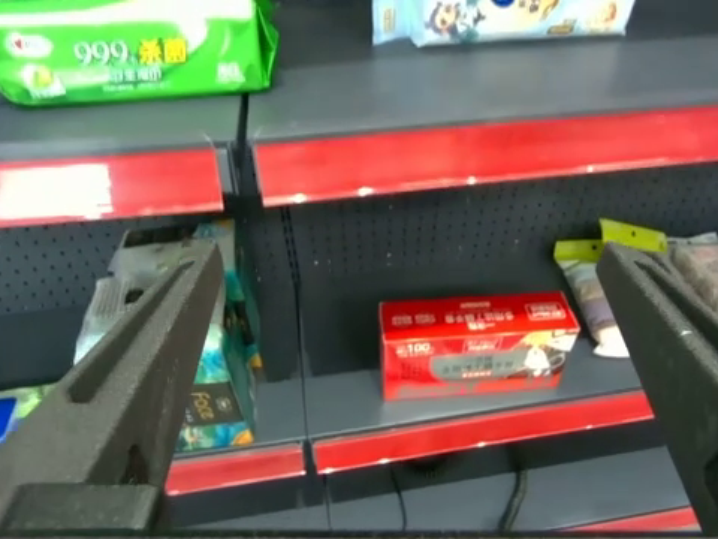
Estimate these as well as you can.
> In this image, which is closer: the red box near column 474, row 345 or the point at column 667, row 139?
The point at column 667, row 139
